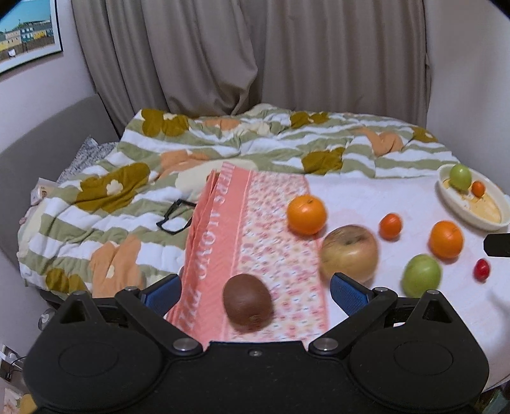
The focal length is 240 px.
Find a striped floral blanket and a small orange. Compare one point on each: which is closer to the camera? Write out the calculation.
Striped floral blanket: at (96, 238), depth ≈ 67.4 cm
Small orange: at (307, 214), depth ≈ 31.6 cm
Comparison: 31.6 < 67.4
Closer to the camera: small orange
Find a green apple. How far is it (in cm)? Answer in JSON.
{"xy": [422, 272], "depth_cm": 22.0}
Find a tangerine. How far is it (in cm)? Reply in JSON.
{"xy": [390, 226], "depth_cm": 29.7}
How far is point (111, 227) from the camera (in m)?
0.71
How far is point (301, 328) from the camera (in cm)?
24.0
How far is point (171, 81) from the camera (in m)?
1.17
